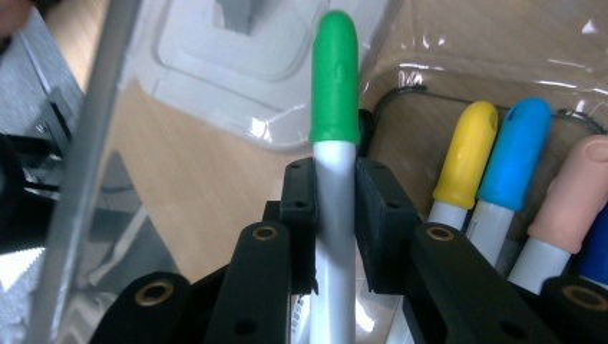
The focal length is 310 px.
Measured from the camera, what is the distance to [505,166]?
0.131 m

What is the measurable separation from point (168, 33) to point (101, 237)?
16.3 centimetres

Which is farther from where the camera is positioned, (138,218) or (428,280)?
(138,218)

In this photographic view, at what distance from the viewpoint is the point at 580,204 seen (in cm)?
12.1

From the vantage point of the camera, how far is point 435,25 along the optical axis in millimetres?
162

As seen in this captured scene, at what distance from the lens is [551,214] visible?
12.4 centimetres

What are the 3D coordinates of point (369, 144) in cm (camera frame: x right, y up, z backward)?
(3.4, 1.4, -16.1)

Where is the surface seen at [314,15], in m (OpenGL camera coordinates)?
(0.007, 0.091, -0.180)

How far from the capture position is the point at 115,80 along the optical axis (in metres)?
0.243

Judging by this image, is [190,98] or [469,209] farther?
[190,98]

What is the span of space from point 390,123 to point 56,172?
147.4 cm

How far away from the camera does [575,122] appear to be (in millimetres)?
139

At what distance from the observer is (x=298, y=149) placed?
0.183 meters

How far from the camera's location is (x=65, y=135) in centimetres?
121.6

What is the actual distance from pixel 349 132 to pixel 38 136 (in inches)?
63.75

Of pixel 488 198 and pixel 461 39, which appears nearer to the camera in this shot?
pixel 488 198
